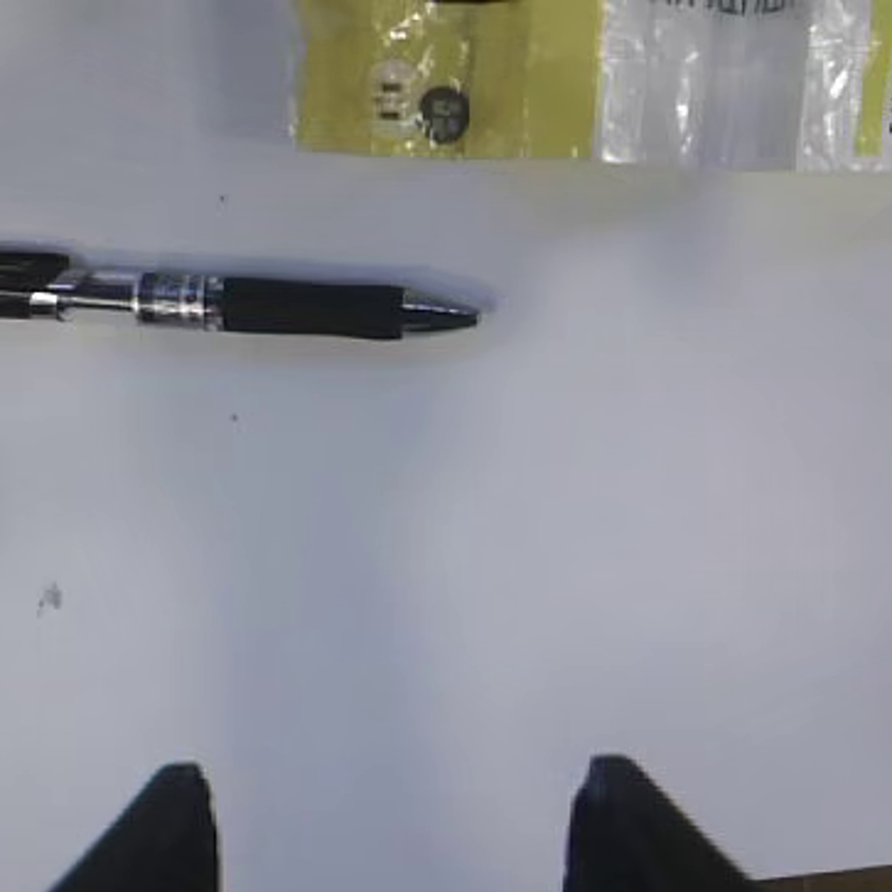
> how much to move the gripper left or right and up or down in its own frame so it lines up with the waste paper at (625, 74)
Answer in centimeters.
right 5, up 6
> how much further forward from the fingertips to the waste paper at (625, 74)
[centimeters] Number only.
14
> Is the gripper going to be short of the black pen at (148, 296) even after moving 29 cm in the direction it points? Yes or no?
No.
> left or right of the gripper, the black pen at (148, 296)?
left
